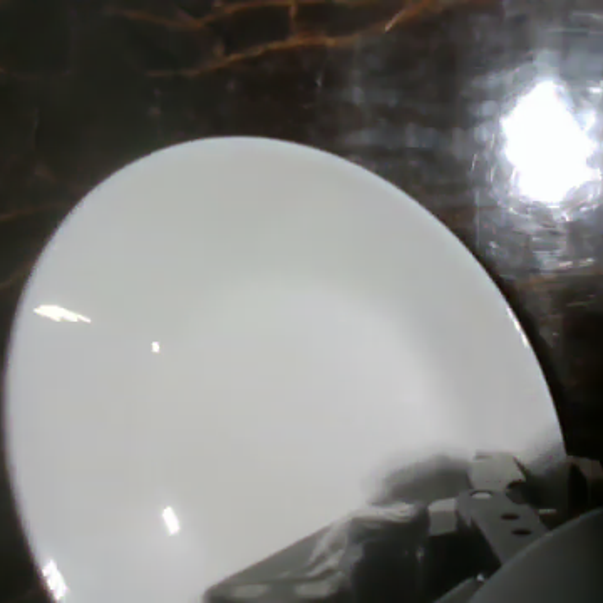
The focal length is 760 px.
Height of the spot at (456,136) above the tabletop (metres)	0.000
